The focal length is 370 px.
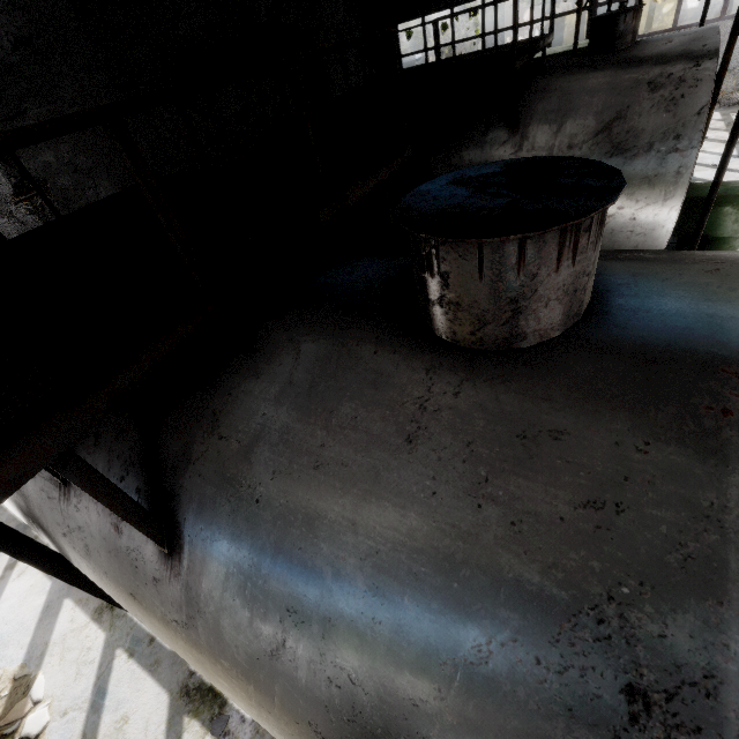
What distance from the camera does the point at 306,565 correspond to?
1.43 m

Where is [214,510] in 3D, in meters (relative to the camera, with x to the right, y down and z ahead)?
(-0.71, 0.65, 1.69)

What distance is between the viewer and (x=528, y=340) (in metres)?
1.38

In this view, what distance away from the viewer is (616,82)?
18.9ft

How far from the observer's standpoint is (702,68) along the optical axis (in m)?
5.25

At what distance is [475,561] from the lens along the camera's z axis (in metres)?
1.16

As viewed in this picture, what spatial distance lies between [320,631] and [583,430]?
119 cm

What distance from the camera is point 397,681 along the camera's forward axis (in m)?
1.24

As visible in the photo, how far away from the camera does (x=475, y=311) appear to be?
135cm

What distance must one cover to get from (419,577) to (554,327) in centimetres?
101

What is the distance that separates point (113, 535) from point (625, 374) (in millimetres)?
2626

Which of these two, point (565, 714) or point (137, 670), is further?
point (137, 670)

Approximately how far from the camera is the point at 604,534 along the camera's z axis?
105 cm

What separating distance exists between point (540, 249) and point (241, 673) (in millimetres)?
2167

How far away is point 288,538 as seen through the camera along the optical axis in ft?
4.88

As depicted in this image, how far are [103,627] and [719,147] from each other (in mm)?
18568

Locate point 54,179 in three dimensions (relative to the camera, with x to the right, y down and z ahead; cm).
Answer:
(-695, -420, 816)

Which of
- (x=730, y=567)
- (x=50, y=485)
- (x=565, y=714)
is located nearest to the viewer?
(x=730, y=567)

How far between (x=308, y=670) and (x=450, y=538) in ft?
2.69

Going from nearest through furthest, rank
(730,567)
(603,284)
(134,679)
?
(730,567) → (603,284) → (134,679)

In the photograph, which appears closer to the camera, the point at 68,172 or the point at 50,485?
the point at 50,485

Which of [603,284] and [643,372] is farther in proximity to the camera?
[603,284]

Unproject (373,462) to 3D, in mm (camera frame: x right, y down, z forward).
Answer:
(15, 353, 1403)
